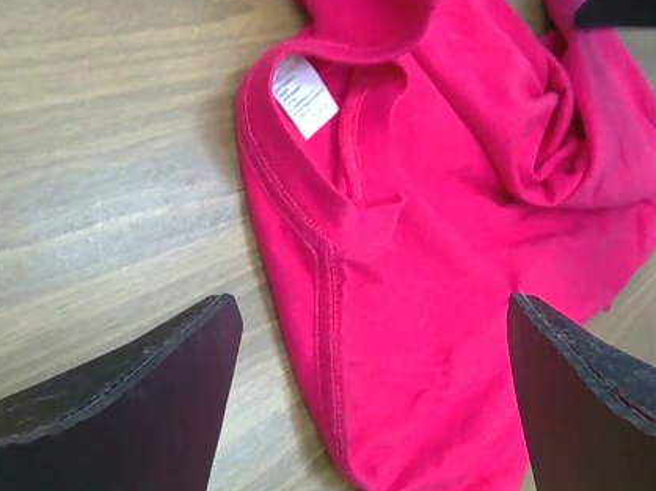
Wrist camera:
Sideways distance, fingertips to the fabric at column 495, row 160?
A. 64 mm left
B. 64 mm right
B
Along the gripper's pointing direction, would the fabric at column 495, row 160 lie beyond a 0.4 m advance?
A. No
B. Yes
A
